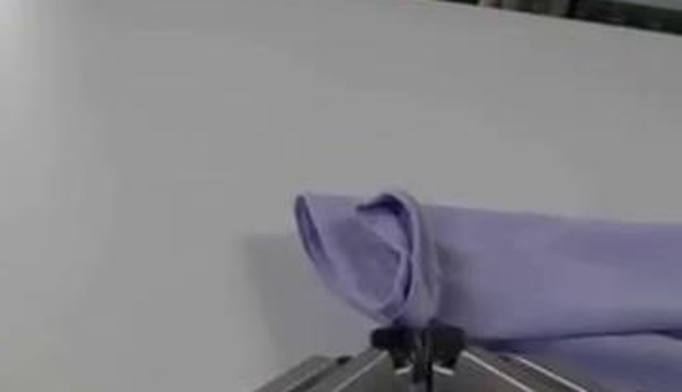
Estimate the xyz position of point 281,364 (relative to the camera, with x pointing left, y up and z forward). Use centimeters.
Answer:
(2.0, -5.9, 22.4)

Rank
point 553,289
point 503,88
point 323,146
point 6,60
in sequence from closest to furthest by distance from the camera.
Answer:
point 553,289, point 323,146, point 6,60, point 503,88

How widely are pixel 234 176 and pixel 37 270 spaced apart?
0.101m

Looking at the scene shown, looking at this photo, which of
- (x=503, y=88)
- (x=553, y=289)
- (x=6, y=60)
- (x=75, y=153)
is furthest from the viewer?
(x=503, y=88)

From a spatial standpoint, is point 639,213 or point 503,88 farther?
point 503,88

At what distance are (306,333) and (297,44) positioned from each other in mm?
273

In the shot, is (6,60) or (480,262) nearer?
(480,262)

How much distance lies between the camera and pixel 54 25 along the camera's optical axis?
43.5 centimetres

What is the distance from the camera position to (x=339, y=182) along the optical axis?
32.1 cm

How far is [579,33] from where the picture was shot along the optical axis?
0.559 m

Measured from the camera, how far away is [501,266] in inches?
10.88

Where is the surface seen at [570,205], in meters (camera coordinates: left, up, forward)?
(-0.122, -0.005, 0.329)

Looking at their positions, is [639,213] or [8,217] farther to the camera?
[639,213]

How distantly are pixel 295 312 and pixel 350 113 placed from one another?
16.9 cm

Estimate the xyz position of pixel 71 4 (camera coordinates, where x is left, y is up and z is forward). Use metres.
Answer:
(0.195, 0.139, 0.467)

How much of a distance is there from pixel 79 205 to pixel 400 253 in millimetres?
143

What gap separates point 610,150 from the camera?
38.5cm

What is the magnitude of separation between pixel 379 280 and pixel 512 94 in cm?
22.2

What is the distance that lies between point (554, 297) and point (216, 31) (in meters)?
0.313

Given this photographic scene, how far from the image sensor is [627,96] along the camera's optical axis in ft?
1.497

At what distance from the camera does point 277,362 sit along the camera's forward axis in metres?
0.223

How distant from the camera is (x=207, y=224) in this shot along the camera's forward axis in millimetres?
283

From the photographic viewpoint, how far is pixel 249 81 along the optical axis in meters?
0.403
